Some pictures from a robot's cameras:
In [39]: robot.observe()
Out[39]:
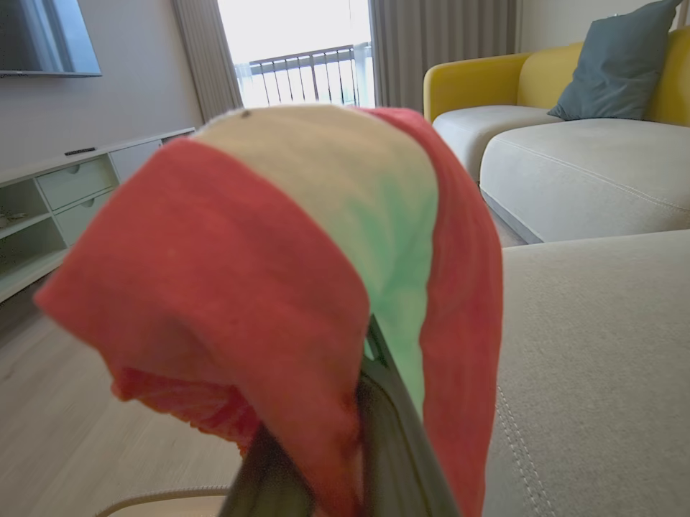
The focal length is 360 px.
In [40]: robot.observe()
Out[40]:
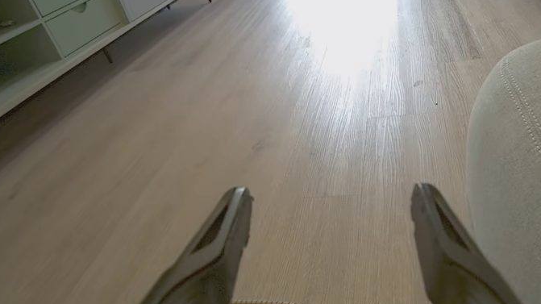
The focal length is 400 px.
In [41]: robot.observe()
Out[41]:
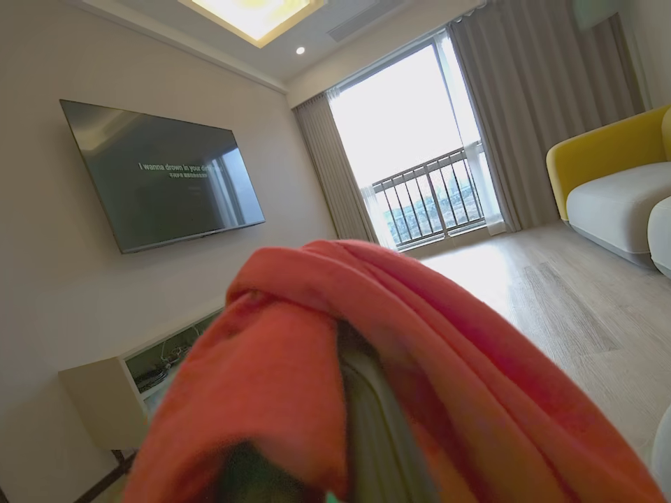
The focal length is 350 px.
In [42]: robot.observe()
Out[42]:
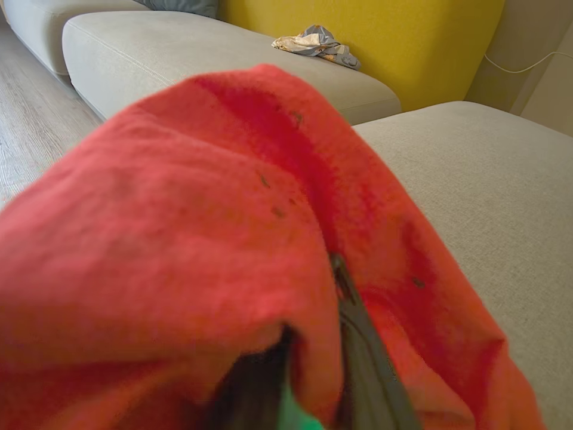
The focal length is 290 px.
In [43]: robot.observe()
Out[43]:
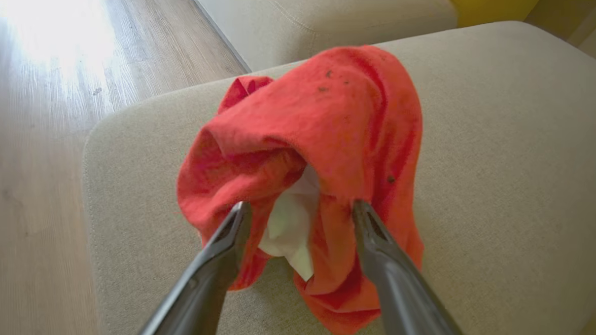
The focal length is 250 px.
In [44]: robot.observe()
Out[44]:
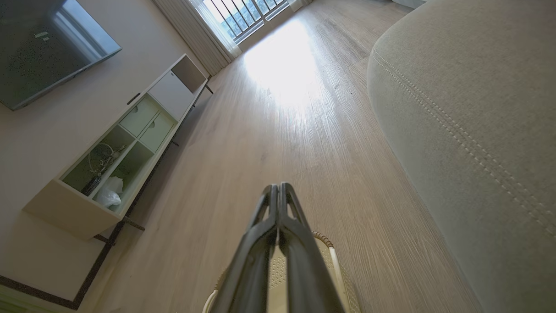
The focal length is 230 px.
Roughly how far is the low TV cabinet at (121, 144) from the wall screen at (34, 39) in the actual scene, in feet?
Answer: 3 ft
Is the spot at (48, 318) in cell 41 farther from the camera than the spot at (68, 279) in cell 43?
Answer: yes
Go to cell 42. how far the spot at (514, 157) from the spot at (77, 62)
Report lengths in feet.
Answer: 4 ft
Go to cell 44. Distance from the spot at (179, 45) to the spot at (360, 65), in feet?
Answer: 9 ft
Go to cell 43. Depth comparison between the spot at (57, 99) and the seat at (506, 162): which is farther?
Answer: the spot at (57, 99)
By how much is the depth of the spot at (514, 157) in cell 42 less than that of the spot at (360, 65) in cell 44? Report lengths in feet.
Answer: 2 ft
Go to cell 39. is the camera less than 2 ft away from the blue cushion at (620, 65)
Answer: no
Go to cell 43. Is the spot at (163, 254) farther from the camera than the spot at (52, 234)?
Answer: no
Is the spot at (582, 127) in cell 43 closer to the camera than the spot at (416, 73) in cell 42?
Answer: yes
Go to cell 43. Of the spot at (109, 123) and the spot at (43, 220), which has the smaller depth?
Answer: the spot at (109, 123)
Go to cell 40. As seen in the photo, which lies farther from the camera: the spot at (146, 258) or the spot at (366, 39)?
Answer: the spot at (366, 39)
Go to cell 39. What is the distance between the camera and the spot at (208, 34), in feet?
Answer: 10 ft
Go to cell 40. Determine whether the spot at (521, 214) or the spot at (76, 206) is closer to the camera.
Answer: the spot at (521, 214)
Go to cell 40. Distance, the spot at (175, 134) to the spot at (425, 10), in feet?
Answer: 4 ft
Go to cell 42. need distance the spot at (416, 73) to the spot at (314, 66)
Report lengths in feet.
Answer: 1 ft
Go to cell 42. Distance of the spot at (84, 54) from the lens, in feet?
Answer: 3 ft
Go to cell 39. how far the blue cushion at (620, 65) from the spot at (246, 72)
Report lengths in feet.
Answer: 10 ft
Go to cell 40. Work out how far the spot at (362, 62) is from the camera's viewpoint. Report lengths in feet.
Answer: 4 ft
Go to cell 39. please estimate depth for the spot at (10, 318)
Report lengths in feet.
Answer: 4 ft
